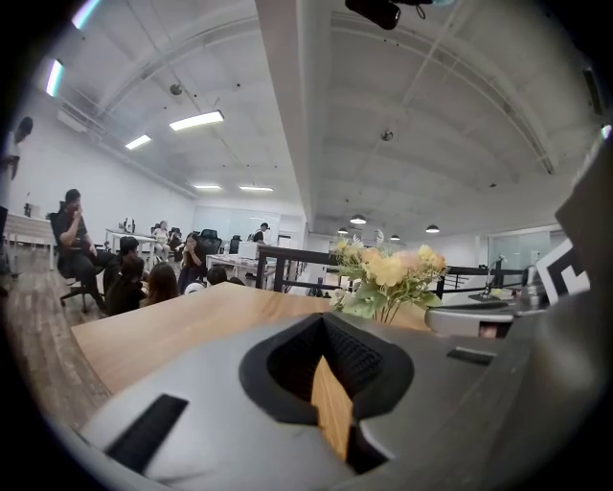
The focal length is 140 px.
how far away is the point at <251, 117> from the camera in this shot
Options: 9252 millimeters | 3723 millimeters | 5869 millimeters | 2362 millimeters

2362 millimeters

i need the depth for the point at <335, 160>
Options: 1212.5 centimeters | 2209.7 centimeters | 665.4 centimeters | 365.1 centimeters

365.1 centimeters

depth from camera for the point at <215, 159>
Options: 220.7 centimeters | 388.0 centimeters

388.0 centimeters

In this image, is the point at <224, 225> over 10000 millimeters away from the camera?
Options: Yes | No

No

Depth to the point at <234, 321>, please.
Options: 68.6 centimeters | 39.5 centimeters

39.5 centimeters

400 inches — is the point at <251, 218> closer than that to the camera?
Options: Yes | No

Yes

